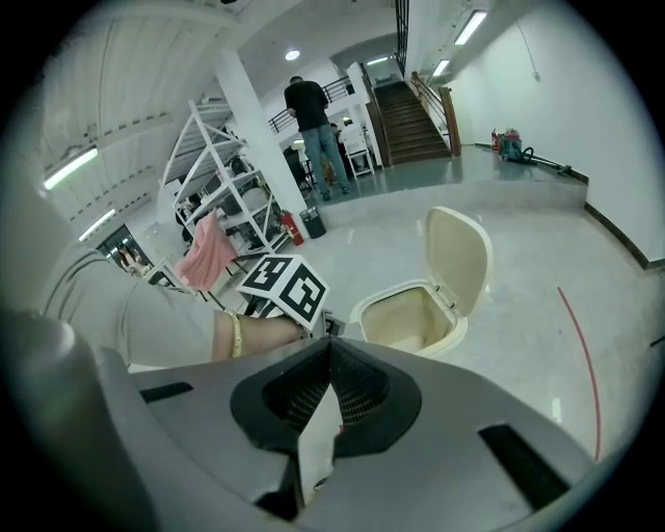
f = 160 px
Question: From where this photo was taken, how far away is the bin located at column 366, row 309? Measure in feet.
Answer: 1.4 feet

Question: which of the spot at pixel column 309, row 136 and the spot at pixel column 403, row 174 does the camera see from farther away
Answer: The spot at pixel column 403, row 174

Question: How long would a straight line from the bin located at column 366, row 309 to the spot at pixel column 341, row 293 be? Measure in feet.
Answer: 1.9 feet

